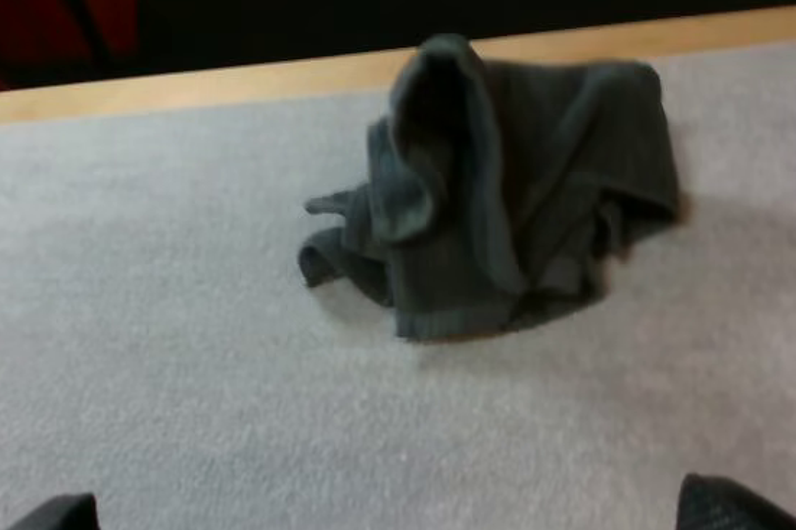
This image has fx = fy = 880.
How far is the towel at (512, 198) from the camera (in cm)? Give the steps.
Real span ~ 18.5 cm
Opposite edges: (369, 177), (669, 222)
Span in pixels = sqrt((669 - 369)**2 + (222 - 177)**2) = 303 px
Distance from the camera = focal length * real span / span in pixels = 880 * 18.5 / 303 = 53.7 cm
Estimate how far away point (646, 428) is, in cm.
45.8
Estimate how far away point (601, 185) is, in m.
0.499
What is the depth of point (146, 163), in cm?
74.0
